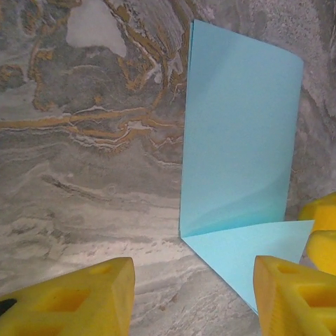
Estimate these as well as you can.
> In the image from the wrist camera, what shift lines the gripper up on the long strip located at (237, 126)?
2.5 cm right and 2.7 cm up
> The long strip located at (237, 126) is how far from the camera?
15.2 cm
